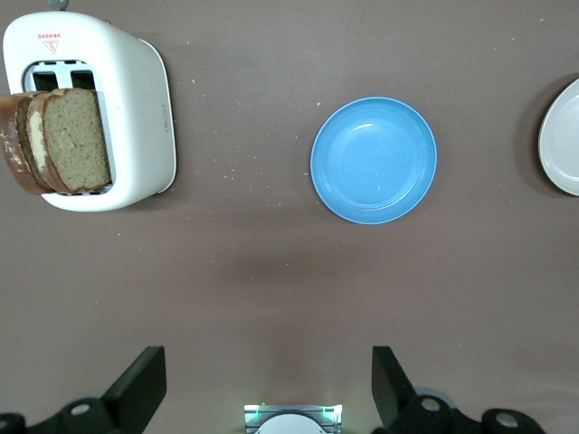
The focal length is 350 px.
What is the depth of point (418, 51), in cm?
52.9
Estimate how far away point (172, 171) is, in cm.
54.6
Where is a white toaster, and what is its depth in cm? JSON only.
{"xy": [55, 49], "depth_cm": 37.8}
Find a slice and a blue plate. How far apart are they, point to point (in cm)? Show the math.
Slice: at (65, 126), depth ≈ 35.8 cm
Blue plate: at (374, 146), depth ≈ 55.9 cm
Offset in the image plane ≈ 36.6 cm
Depth offset = 55.9 - 35.8 = 20.1 cm
Total distance = √(offset in the image plane² + depth offset²) = √(36.6² + 20.1²) = 41.8 cm
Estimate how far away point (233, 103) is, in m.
0.548
